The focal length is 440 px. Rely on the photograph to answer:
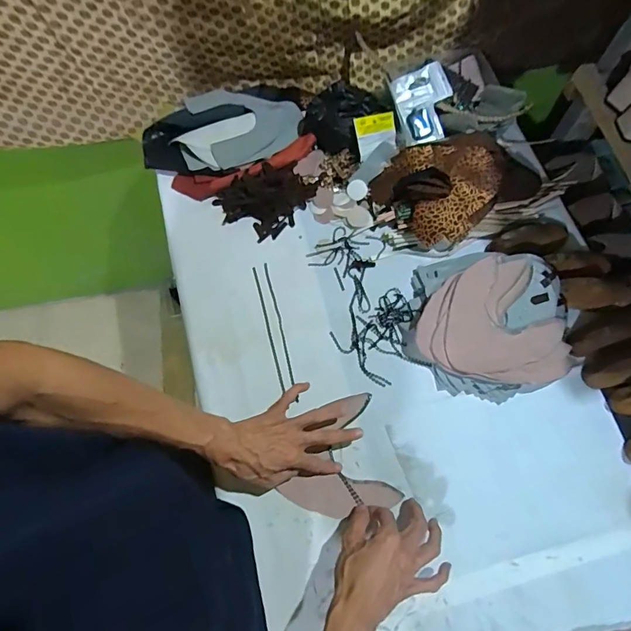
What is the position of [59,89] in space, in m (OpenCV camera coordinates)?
(-0.474, -0.419, 0.807)

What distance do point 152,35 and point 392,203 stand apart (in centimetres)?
49.1

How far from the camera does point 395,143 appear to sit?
2.578 ft

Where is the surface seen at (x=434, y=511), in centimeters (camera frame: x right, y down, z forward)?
(16.0, 26.5, 58.9)

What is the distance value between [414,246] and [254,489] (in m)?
0.46

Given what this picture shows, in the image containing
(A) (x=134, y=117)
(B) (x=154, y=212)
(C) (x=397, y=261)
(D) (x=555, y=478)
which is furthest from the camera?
(B) (x=154, y=212)

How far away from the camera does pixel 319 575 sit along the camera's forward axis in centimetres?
56.1

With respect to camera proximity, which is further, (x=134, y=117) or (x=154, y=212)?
(x=154, y=212)

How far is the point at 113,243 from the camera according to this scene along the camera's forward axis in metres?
1.29

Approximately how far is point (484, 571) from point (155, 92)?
98.4 cm

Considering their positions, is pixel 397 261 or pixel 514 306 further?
pixel 397 261

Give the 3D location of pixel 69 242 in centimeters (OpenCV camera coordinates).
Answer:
(-70.9, -21.2, 125.7)

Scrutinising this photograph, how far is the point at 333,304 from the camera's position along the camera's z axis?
70.7 centimetres

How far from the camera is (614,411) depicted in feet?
2.12

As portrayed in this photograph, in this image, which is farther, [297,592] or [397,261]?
[397,261]

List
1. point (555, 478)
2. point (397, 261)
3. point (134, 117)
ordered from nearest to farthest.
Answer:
point (555, 478) < point (397, 261) < point (134, 117)

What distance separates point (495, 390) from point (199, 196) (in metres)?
0.58

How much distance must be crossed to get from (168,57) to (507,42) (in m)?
0.65

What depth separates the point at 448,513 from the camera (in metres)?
0.59

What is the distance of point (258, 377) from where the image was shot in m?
0.67

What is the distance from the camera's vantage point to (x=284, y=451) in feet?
1.79

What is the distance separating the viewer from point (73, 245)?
126.8 centimetres

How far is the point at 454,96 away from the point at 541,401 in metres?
0.56
